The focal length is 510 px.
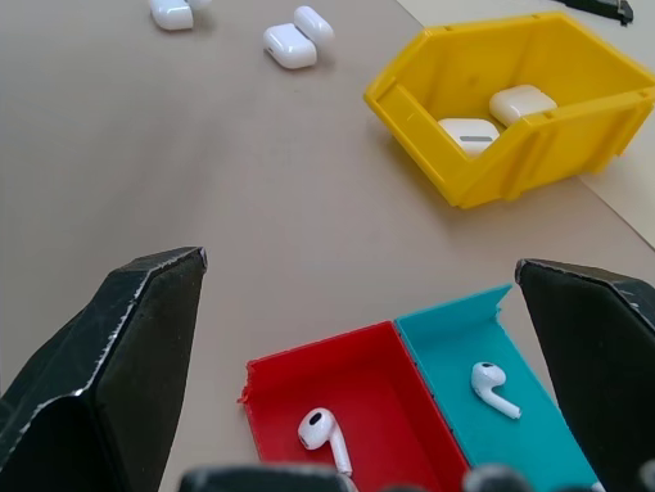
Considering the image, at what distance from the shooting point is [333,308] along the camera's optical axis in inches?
10.65

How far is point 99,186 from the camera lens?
0.306m

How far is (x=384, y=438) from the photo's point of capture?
0.231m

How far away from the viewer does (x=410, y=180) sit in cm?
34.7

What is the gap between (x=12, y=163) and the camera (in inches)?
12.14

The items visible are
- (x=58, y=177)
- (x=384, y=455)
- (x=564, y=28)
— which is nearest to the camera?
(x=384, y=455)

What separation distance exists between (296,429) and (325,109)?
0.246m

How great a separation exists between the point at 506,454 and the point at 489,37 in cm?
28.2

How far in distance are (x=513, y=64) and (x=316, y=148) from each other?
17.6cm

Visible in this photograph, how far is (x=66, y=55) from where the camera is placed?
1.281 ft

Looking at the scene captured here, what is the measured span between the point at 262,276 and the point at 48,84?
0.231m

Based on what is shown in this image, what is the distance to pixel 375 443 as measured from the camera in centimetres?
22.8

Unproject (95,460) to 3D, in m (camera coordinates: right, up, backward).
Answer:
(-0.028, -0.026, -0.061)

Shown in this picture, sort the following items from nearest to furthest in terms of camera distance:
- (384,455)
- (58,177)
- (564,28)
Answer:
(384,455)
(58,177)
(564,28)

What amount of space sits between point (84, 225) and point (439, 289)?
0.205 metres

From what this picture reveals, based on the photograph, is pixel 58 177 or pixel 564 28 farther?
pixel 564 28

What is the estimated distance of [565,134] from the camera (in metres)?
0.311

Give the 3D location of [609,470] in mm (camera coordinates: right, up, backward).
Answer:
(41, -32, -73)

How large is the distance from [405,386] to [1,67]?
1.194ft

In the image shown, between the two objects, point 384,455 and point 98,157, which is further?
point 98,157

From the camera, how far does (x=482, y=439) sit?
0.780ft

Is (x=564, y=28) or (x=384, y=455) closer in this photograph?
(x=384, y=455)

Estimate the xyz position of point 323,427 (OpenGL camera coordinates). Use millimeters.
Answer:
(-2, -79, -223)
